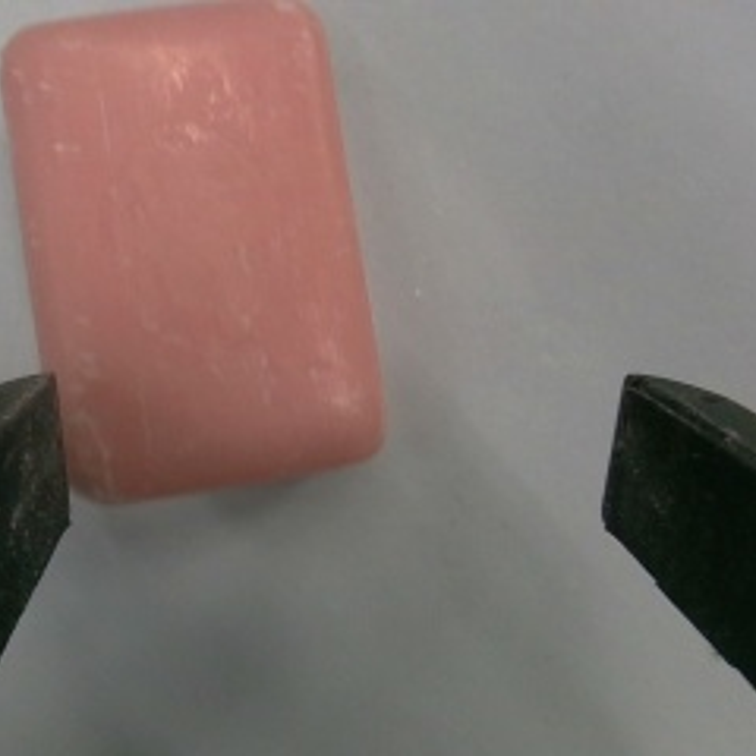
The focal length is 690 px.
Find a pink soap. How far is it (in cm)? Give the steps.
Position in the image: (206, 341)
Edge pixels: (28, 271), (355, 223)
Span in pixels = √((355 − 28)² + (271 − 223)²) = 331 px
Real span ≈ 5.0 cm
Depth = focal length × real span / span in pixels = 690 × 5.0 / 331 = 10.4 cm
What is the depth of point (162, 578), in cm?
12.7
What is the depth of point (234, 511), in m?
0.129
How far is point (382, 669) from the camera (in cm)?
12.9
